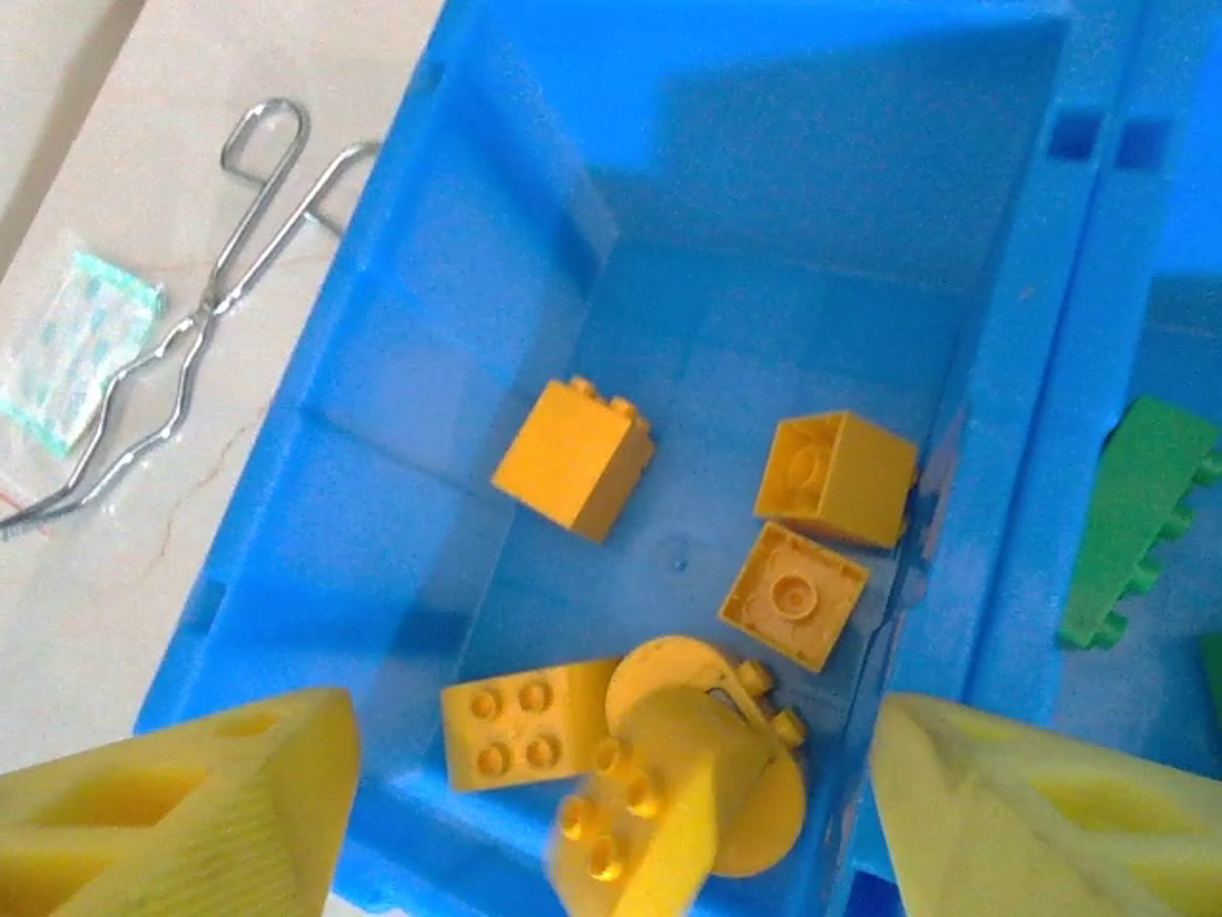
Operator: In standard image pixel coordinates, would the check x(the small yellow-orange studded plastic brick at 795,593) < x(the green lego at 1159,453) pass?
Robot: yes
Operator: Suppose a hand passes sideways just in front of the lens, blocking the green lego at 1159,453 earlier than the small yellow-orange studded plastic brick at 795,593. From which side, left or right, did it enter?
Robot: right
